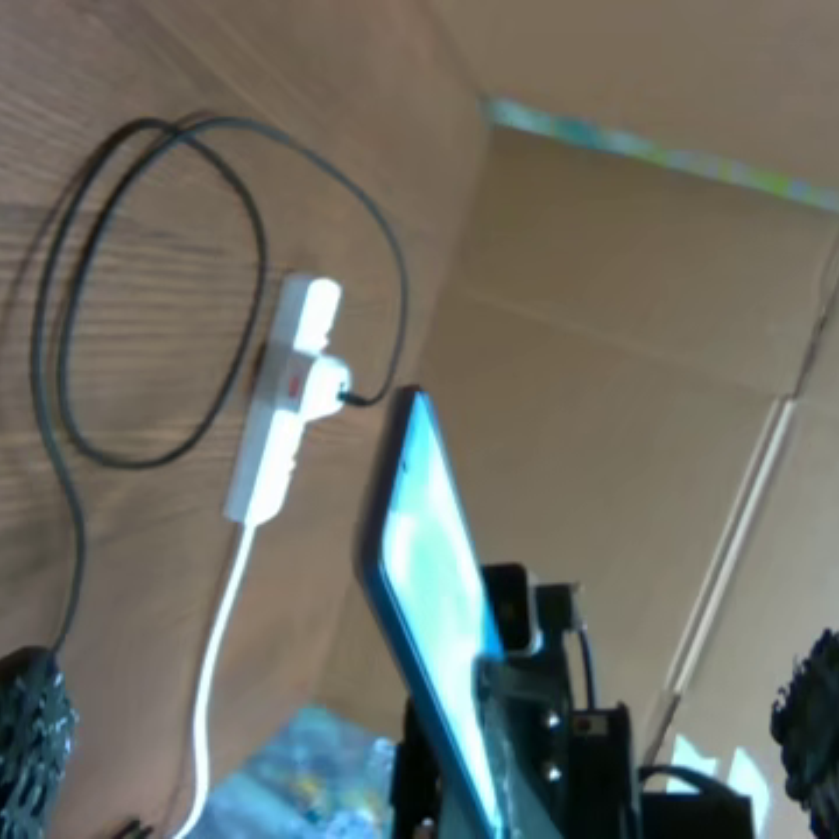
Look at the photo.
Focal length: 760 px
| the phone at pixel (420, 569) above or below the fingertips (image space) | above |
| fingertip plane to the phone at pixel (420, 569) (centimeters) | 9.4 |
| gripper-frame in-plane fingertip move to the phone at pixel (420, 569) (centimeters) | left 0.5 / down 5.3 |
